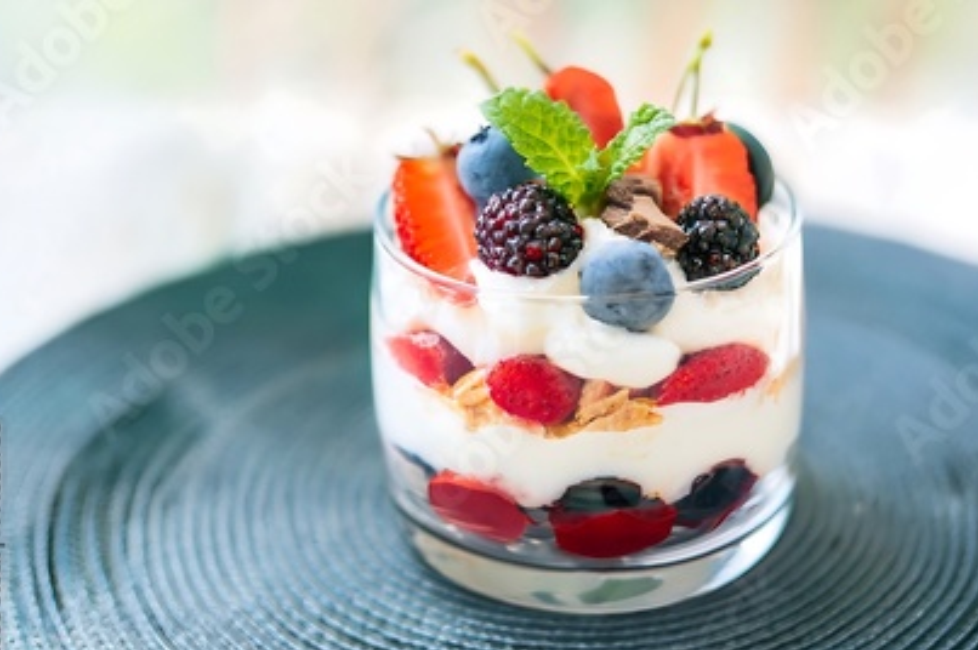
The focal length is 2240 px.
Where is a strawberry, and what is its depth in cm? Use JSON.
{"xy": [700, 154], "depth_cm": 44.9}
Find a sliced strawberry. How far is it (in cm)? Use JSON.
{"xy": [435, 214], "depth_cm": 44.6}
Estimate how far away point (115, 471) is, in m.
0.492
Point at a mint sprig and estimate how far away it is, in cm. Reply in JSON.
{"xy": [571, 141], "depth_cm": 43.6}
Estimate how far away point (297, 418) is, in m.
0.516
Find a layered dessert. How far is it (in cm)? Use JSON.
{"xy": [586, 326], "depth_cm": 41.8}
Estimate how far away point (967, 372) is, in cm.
52.7
